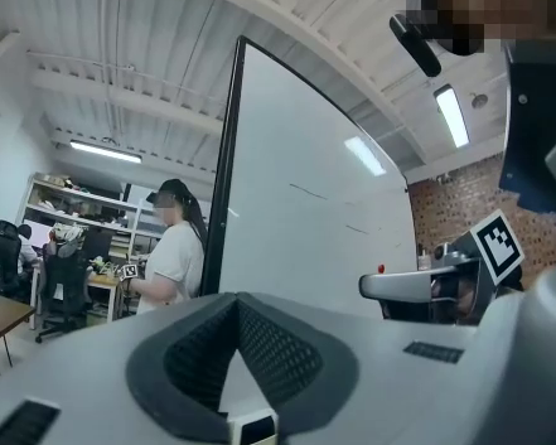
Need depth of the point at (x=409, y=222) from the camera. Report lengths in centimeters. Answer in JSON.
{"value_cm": 111.9}

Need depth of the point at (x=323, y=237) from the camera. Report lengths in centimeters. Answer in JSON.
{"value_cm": 44.3}

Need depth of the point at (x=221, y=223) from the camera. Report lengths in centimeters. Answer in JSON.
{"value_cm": 26.9}

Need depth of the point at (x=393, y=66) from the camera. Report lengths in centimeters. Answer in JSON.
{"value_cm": 161.7}

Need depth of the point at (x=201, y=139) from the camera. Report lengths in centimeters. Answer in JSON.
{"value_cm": 293.0}

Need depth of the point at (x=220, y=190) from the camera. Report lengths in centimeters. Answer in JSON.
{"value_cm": 27.6}

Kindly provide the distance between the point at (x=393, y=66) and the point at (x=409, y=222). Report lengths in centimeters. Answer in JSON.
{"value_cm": 183.6}

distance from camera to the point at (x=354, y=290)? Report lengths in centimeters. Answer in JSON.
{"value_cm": 51.7}

